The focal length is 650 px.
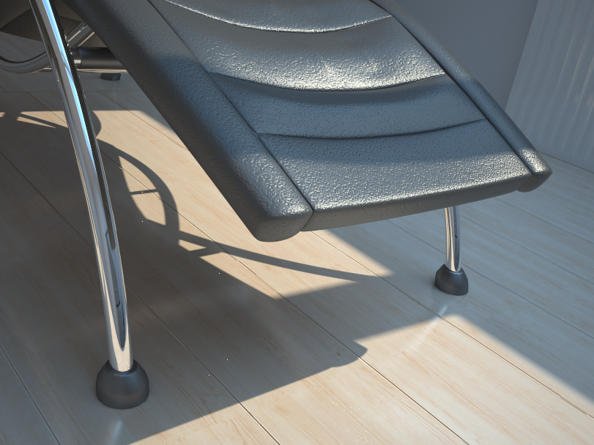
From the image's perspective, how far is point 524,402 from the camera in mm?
1064

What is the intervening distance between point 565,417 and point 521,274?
0.53 metres

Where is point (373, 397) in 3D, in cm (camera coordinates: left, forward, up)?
(-12, 101, -28)

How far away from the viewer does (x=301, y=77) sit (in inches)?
40.2

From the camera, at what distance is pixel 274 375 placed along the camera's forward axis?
1023mm

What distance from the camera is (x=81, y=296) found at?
1.14 metres

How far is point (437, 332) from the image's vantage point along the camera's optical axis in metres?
1.22

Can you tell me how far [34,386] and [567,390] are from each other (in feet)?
2.85

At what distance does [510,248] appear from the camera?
1659mm

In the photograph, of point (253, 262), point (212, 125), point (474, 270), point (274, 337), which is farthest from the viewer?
point (474, 270)

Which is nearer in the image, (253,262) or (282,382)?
(282,382)

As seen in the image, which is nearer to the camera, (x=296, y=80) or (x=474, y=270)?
(x=296, y=80)

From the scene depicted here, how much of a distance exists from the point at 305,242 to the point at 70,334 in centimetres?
61

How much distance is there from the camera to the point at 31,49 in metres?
2.79

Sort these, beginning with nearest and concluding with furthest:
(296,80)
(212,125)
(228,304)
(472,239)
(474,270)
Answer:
(212,125), (296,80), (228,304), (474,270), (472,239)

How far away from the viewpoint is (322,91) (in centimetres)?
104

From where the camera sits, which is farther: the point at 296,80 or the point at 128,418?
the point at 296,80

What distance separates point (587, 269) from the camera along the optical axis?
5.30 feet

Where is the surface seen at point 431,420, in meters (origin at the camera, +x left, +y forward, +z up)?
(-0.21, 0.98, -0.30)

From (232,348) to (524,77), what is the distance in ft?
6.70

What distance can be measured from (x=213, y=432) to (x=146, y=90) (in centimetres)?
47

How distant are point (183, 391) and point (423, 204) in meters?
0.44

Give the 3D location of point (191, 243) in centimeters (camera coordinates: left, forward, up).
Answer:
(23, 140, -5)
